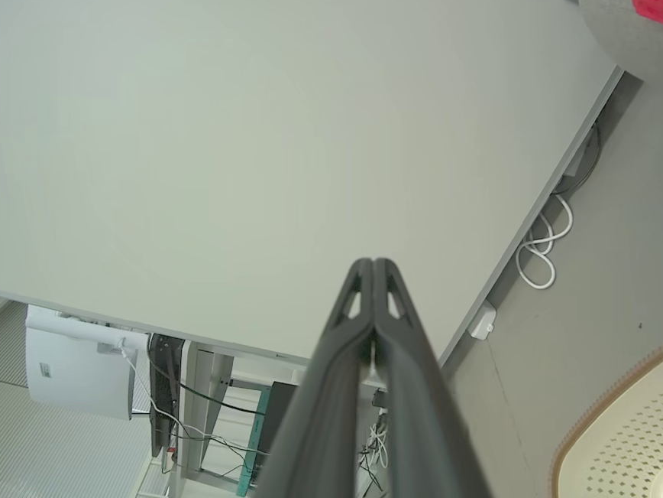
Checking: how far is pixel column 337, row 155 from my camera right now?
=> About 70.9 cm
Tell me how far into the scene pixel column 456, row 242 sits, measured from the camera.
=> About 79.3 cm
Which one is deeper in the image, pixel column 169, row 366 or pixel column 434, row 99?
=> Pixel column 169, row 366
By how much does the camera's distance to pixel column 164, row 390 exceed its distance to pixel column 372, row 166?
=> About 37.5 cm
